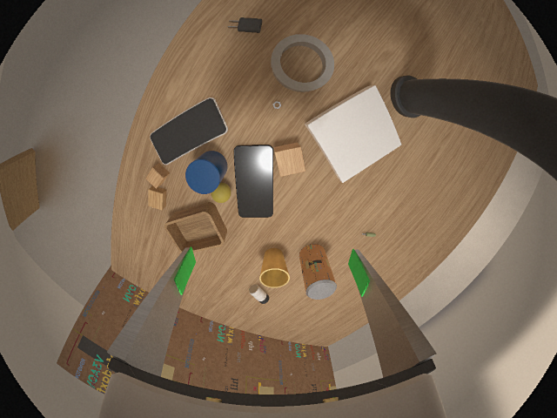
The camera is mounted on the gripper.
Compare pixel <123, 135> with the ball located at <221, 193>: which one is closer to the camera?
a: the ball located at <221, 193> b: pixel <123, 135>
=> a
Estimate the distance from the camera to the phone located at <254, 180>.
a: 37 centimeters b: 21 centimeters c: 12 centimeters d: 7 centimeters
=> a
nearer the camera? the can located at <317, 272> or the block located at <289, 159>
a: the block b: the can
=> a
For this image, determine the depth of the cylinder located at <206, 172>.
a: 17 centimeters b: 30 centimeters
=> b
